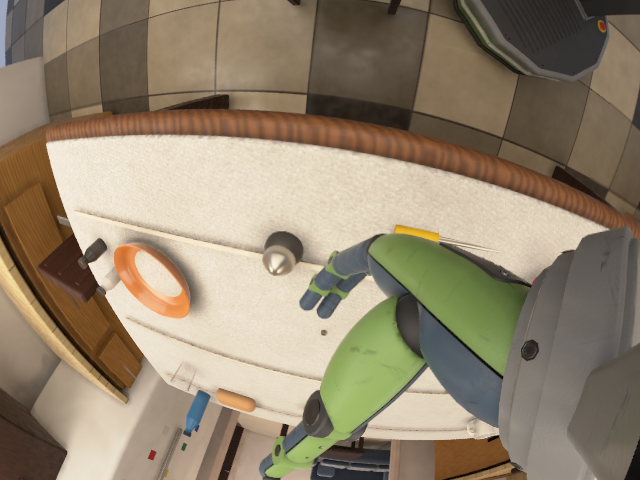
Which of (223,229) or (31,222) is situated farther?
(31,222)

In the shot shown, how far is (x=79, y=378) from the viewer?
4.236 ft

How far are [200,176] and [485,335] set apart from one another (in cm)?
36.3

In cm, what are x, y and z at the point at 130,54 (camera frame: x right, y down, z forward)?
(-97.4, -95.3, 87.9)

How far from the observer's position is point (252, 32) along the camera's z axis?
81.7 cm

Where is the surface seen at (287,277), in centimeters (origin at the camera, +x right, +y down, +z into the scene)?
(-5.1, 5.9, 41.0)

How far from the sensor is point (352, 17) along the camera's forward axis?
74.1 cm

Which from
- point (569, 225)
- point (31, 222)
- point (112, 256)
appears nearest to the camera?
point (569, 225)

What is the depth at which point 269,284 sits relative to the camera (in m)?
0.427

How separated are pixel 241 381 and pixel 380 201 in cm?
70.2

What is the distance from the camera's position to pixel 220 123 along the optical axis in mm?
298

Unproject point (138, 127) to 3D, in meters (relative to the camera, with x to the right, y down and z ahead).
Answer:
(-0.275, -0.170, 0.312)

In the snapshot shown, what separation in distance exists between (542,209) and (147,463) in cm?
262.5

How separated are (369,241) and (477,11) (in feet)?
2.880

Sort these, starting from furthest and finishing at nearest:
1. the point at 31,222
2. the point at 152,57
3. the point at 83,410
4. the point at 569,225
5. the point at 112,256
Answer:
the point at 83,410, the point at 152,57, the point at 31,222, the point at 112,256, the point at 569,225

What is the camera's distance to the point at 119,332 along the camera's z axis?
1.369m

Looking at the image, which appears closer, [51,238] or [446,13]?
[446,13]

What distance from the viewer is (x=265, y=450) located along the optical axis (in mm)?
4116

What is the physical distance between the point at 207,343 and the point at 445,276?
0.675 m

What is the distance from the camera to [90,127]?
0.320 metres

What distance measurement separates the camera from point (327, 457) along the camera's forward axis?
3.161 meters

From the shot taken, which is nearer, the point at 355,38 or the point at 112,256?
the point at 112,256

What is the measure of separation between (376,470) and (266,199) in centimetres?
491.6
